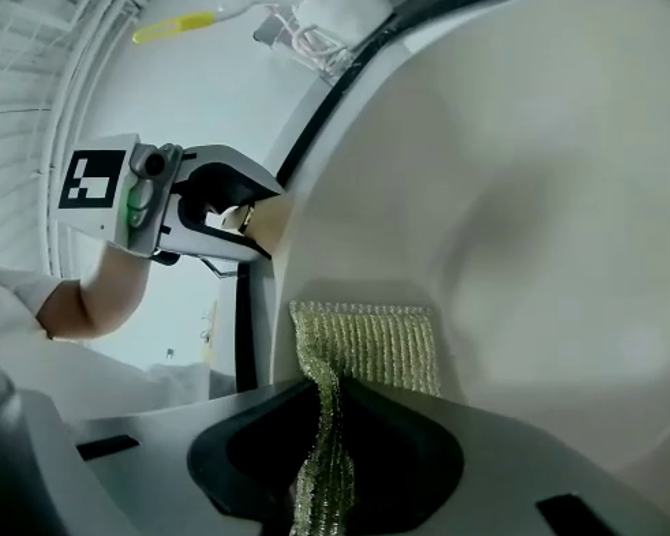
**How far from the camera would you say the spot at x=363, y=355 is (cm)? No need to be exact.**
11 cm

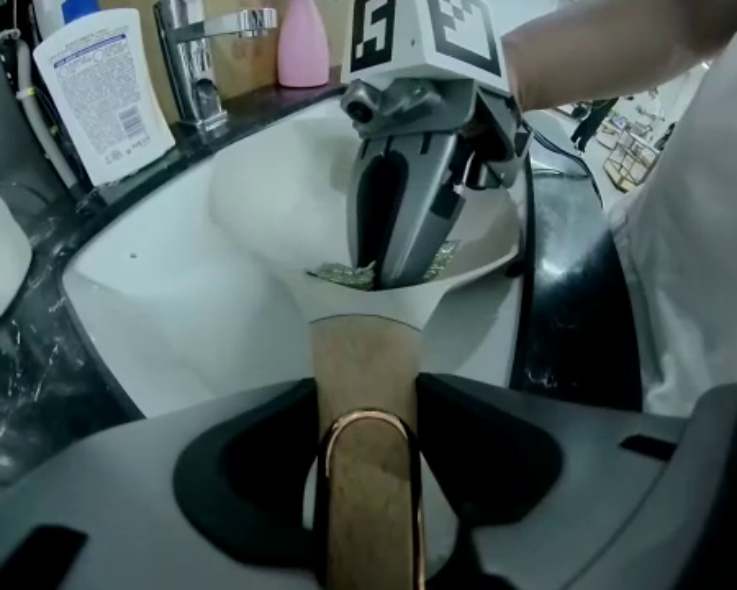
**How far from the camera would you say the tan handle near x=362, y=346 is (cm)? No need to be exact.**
11 cm

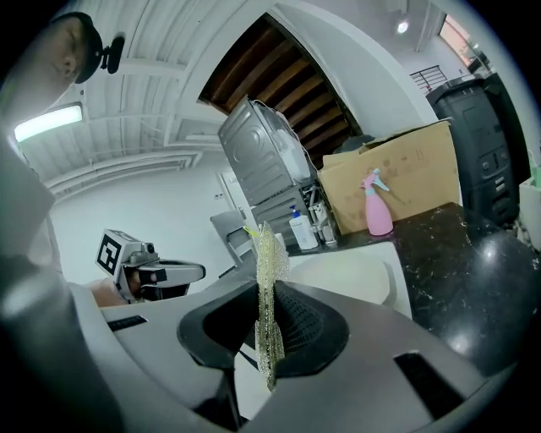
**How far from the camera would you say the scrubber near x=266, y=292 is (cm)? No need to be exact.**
10 cm

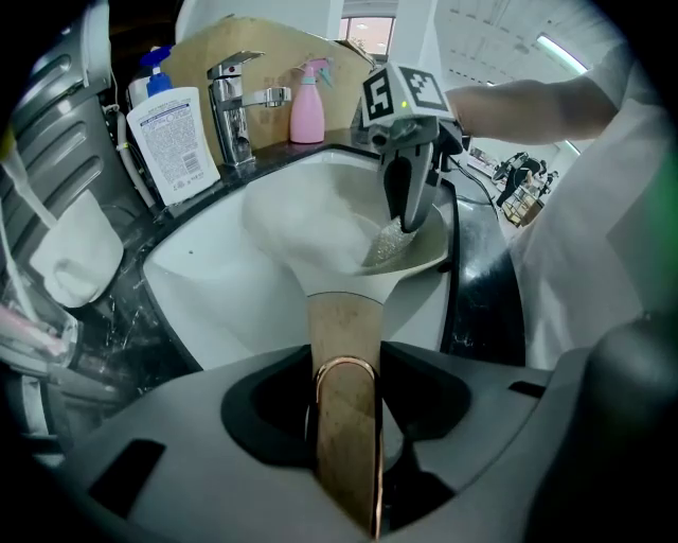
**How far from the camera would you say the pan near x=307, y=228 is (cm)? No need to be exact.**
28 cm

